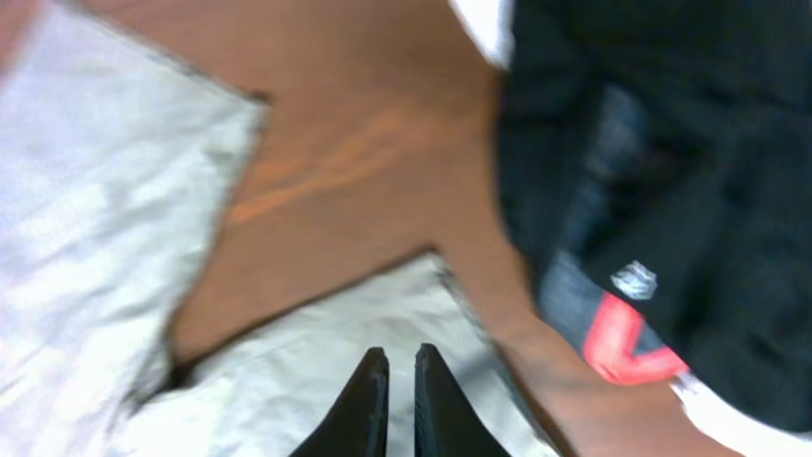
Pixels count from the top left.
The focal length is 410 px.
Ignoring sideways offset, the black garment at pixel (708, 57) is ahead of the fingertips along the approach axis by 21 centimeters.
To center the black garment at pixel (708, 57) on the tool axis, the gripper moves 19 centimeters right and 6 centimeters up.
